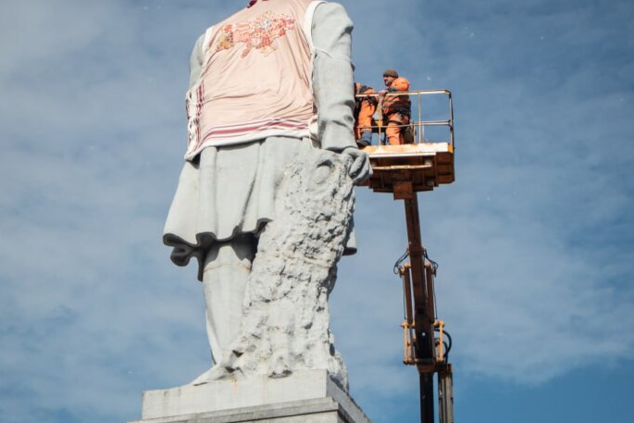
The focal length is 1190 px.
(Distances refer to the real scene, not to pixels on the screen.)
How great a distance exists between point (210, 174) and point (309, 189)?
93 cm

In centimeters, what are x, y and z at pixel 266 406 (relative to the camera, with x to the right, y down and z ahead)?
(-38, 145, 883)

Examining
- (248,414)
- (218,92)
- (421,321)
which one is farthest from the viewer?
(421,321)

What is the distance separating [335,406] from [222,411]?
3.05ft

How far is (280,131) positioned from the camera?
1008cm

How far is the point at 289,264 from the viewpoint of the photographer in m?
9.48

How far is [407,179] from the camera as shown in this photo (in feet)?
62.5

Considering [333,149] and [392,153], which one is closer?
[333,149]

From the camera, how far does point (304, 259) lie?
954cm

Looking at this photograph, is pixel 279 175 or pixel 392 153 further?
pixel 392 153

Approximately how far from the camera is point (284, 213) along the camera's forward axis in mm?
9677

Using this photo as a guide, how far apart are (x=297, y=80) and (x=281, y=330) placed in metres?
2.37

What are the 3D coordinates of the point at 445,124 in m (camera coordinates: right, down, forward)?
(1.89, -1.28, 17.44)

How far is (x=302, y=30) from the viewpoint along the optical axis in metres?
10.6

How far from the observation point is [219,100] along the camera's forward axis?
10438 mm

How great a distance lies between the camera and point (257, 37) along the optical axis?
35.0 feet

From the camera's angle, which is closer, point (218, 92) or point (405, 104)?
point (218, 92)

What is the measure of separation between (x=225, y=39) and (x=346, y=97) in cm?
144

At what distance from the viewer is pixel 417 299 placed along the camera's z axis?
2453cm

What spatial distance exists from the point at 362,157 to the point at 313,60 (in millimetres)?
1078

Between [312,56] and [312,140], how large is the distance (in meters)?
0.82

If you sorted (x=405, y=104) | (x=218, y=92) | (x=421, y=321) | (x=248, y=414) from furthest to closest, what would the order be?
(x=421, y=321)
(x=405, y=104)
(x=218, y=92)
(x=248, y=414)

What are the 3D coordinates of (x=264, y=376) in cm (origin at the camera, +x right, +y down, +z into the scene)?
(-40, 126, 906)
